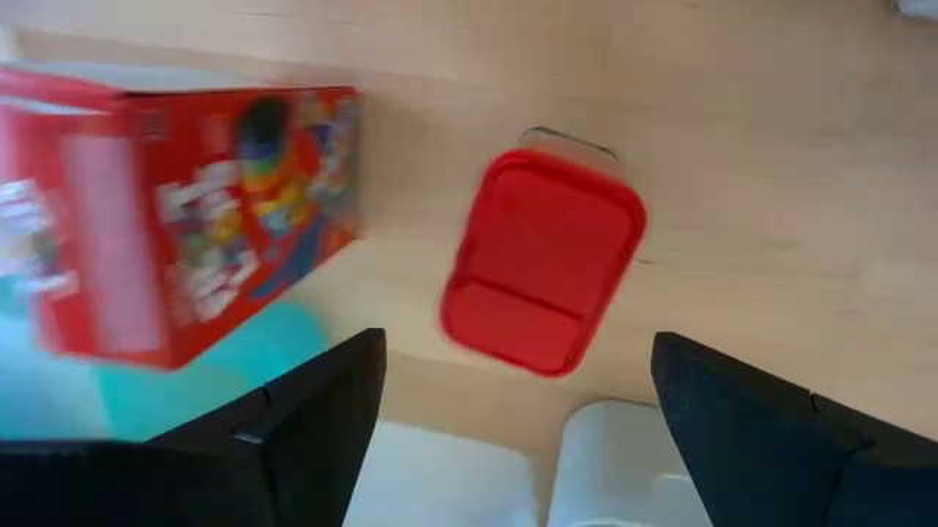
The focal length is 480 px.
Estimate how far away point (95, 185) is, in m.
0.107
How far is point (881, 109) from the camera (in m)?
0.173
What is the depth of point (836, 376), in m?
0.213
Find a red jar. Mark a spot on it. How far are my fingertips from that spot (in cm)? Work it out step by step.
Where the fingertips would meet: pixel (517, 351), depth ~ 11.0 cm
Red jar: pixel (545, 262), depth ~ 13.6 cm
Forward = object depth - fingertip depth = 13.6 - 11.0 = 2.6 cm
Right of the fingertips ~ 1.1 cm
Down from the fingertips ~ -2.1 cm
Total distance = sqrt(forward**2 + right**2 + down**2) = sqrt(2.6**2 + 1.1**2 + (-2.1)**2) = 3.5 cm
